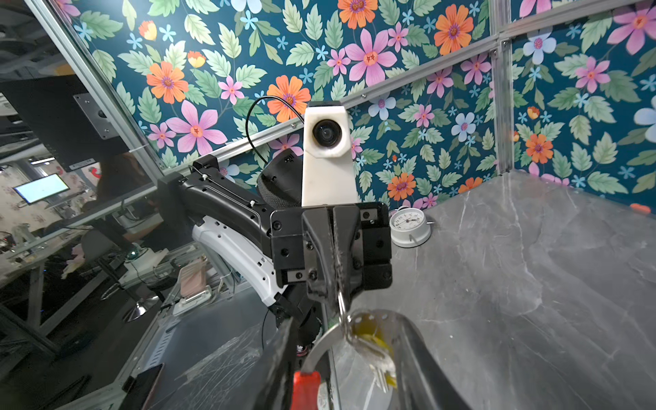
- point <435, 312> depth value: 18.3 inches.
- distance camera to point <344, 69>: 25.1 inches.
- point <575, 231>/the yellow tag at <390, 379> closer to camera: The yellow tag at <390, 379>.
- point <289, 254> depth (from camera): 7.6 inches.
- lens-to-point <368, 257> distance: 7.9 inches.
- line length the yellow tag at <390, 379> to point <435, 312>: 18.4 inches.
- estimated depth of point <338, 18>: 23.4 inches.
